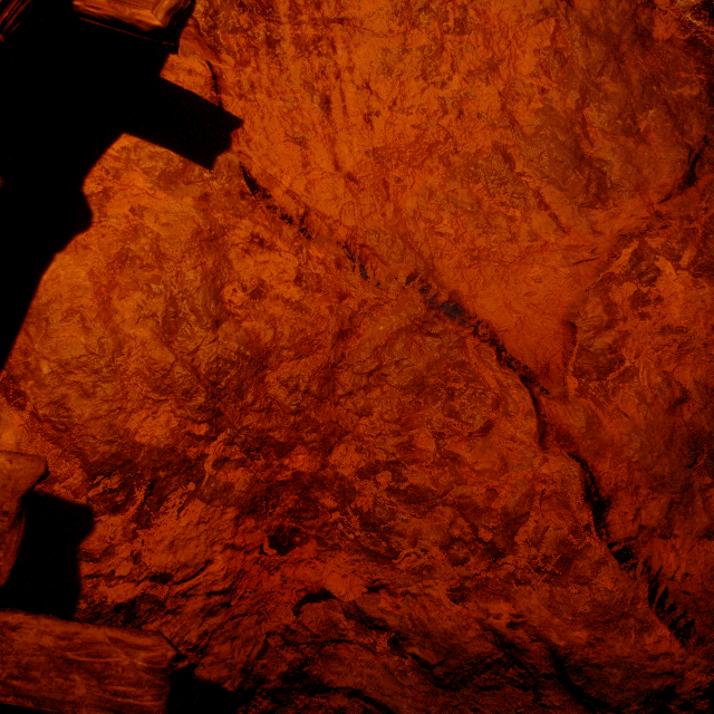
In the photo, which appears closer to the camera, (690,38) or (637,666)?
(637,666)

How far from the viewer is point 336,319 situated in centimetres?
129

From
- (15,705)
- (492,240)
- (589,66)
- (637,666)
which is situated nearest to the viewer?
(15,705)

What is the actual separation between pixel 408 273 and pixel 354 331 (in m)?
0.32

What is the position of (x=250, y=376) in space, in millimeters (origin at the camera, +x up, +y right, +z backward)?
(-63, -345, -1155)

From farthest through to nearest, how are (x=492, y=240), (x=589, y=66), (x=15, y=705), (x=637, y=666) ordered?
1. (x=589, y=66)
2. (x=492, y=240)
3. (x=637, y=666)
4. (x=15, y=705)

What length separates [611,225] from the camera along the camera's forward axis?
1394 mm

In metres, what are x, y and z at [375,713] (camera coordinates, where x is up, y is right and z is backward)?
(-1.17, 0.06, -1.17)

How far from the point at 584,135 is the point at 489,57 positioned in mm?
529

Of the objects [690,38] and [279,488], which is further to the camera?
[690,38]

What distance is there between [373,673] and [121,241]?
1.58 m

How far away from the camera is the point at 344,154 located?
4.78 feet

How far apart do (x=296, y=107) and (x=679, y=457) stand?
6.15 feet

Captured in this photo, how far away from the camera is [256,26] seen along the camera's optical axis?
4.83 feet

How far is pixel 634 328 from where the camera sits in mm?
1254

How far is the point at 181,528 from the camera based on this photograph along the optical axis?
3.34ft

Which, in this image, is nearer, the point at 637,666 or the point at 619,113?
the point at 637,666

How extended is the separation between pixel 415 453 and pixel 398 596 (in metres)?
0.46

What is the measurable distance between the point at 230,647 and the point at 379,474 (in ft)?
2.28

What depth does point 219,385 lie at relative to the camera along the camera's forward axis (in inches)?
43.0

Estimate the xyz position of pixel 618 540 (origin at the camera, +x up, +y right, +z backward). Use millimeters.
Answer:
(-536, 764, -1043)

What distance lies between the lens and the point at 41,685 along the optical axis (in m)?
0.67

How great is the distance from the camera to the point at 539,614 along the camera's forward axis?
1065 mm
